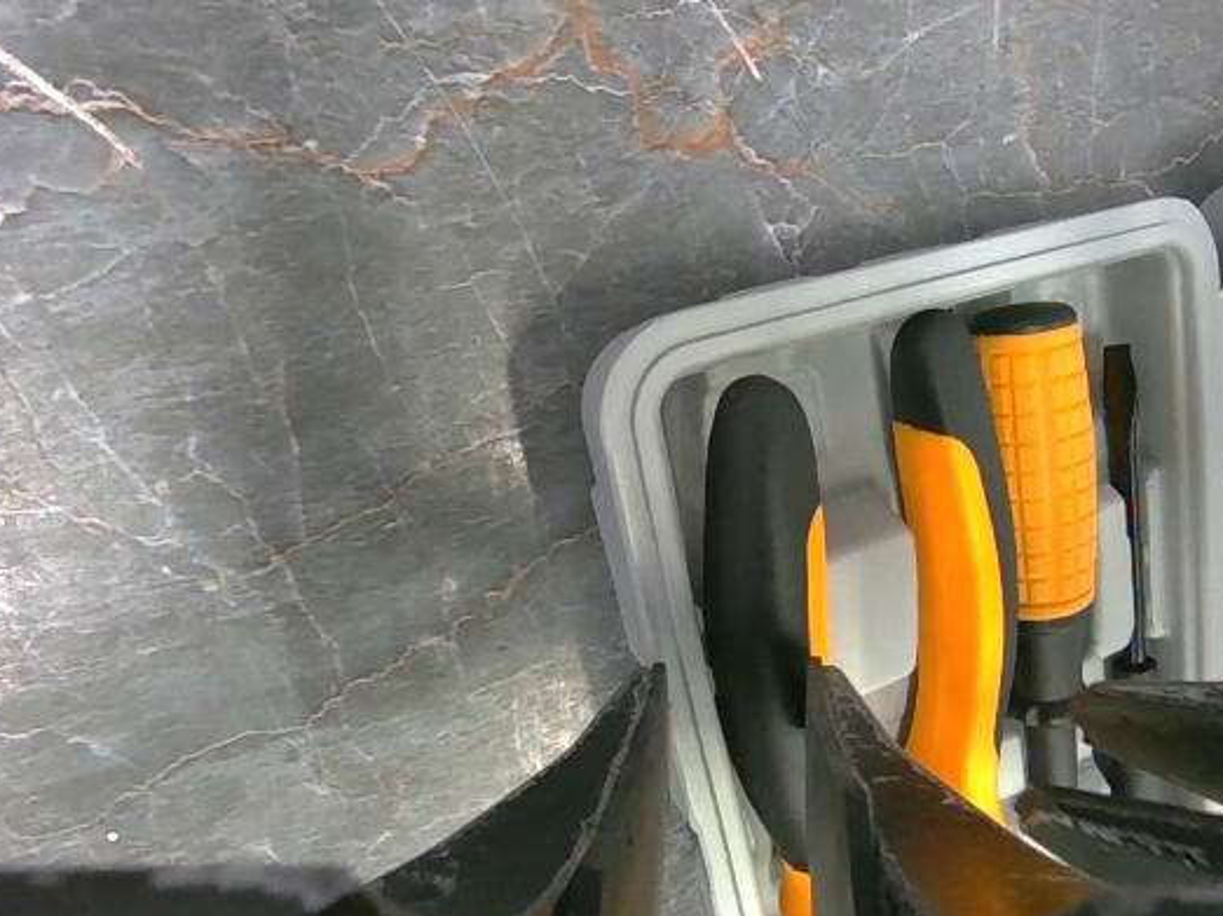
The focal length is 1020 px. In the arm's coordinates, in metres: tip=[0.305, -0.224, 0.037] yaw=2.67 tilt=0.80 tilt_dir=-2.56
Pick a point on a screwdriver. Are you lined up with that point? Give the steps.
Screwdriver: pixel (1027, 333)
Spot straight below the gripper: (726, 685)
Offset right in the picture ≈ 0.056 m
Offset up in the picture ≈ 0.052 m
Picture right, in the arm's axes = (cos(yaw), sin(yaw)) = (cos(2.67), sin(2.67)) = (-0.891, 0.454)
Picture up, in the arm's axes = (-sin(yaw), cos(yaw)) = (-0.454, -0.891)
Move = offset right × picture right + offset up × picture up = 0.056 × (-0.891, 0.454) + 0.052 × (-0.454, -0.891) = (-0.074, -0.021) m
New position = tip + move = (0.305, -0.224) + (-0.074, -0.021) = (0.231, -0.245) m
Length of the move = √((-0.074)² + (-0.021)²) = 0.077 m
Lined up (within 0.02 m)? 0.077 ≥ 0.02, so no
